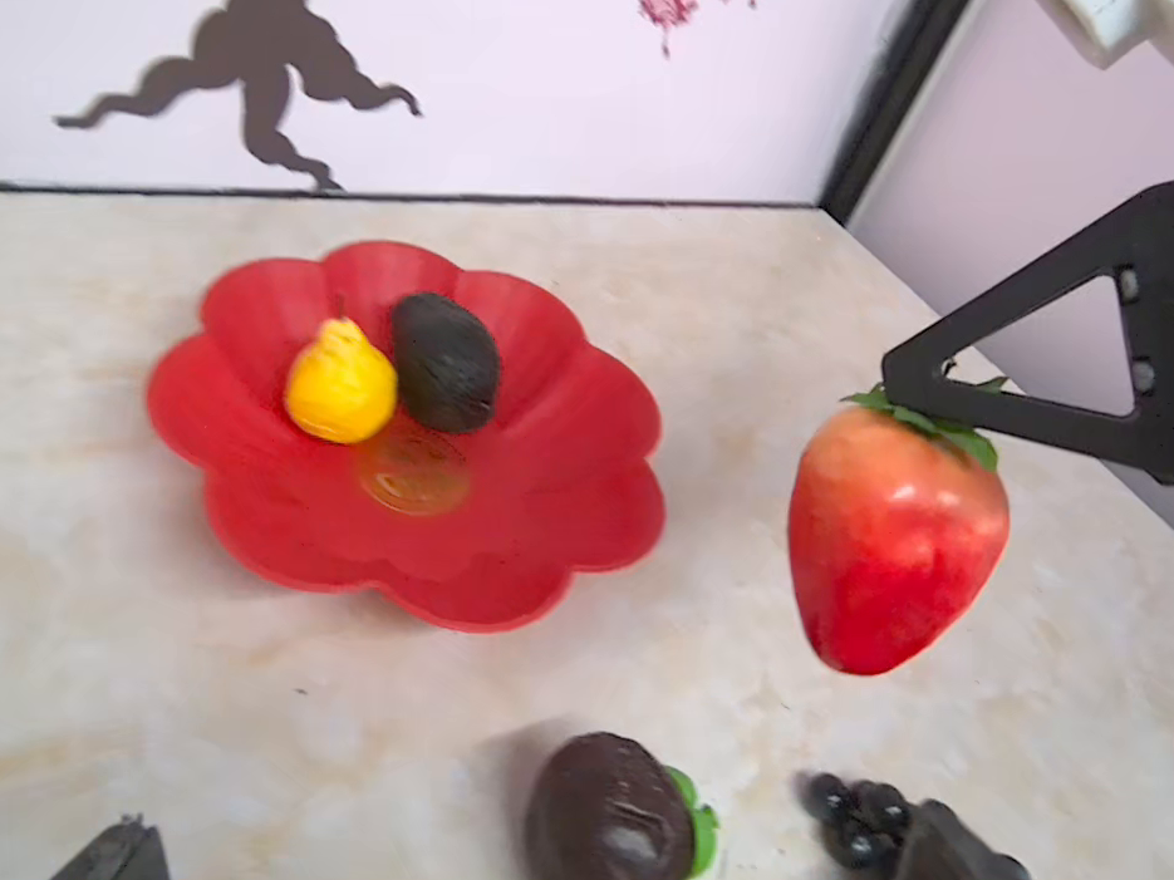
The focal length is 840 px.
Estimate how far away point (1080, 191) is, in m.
0.72
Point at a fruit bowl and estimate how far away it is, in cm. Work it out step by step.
Location: (463, 524)
Endpoints: (157, 368), (661, 496)
Size in pixels = √((661 − 157)² + (496 − 368)²) = 520 px
Physical size ≈ 24.4 cm
Distance = focal length × physical size / size in pixels = 840 × 24.4 / 520 = 39.4 cm
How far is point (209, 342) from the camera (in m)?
0.41
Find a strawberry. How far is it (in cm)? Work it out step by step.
Location: (899, 517)
Endpoints: (830, 665), (938, 422)
Size in pixels = √((938 − 830)² + (665 − 422)²) = 266 px
Physical size ≈ 7.6 cm
Distance = focal length × physical size / size in pixels = 840 × 7.6 / 266 = 24.0 cm
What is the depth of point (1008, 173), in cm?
77.0
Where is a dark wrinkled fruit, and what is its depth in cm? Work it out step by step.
Location: (447, 360)
Endpoints: (444, 297), (449, 432)
Size in pixels = √((449 − 444)² + (432 − 297)²) = 135 px
Physical size ≈ 7.0 cm
Distance = focal length × physical size / size in pixels = 840 × 7.0 / 135 = 43.6 cm
